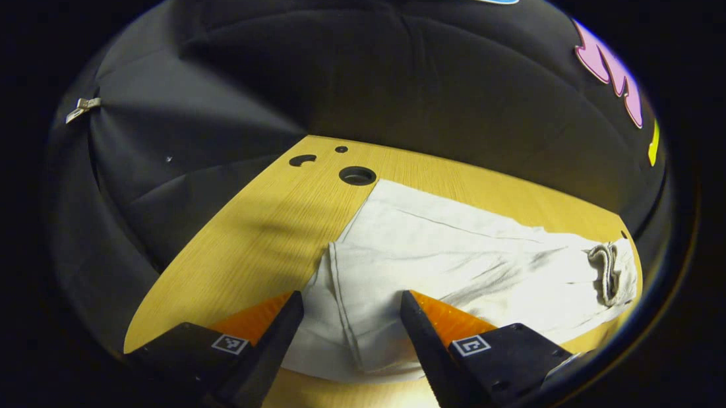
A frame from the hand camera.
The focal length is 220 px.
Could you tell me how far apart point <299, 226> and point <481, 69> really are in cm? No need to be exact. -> 34 cm
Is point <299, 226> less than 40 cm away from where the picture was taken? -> yes
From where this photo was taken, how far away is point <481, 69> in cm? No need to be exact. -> 20 cm
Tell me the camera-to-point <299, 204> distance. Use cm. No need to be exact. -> 25 cm
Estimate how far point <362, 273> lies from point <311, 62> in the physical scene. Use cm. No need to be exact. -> 32 cm
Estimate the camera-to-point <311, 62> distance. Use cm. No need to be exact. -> 24 cm
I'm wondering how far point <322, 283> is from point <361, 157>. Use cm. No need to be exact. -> 24 cm
